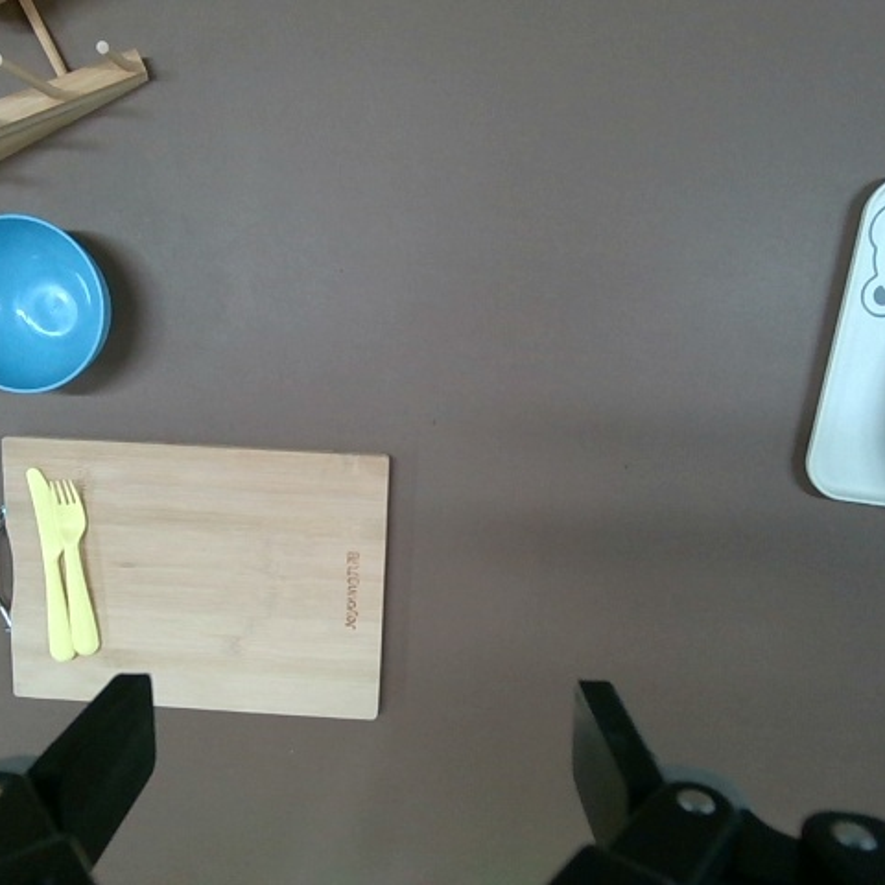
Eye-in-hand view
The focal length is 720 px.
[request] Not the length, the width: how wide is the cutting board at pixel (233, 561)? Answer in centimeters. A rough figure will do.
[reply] It measures about 32 centimeters.
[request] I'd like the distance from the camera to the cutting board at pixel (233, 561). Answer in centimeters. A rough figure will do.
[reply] The cutting board at pixel (233, 561) sits about 61 centimeters away.
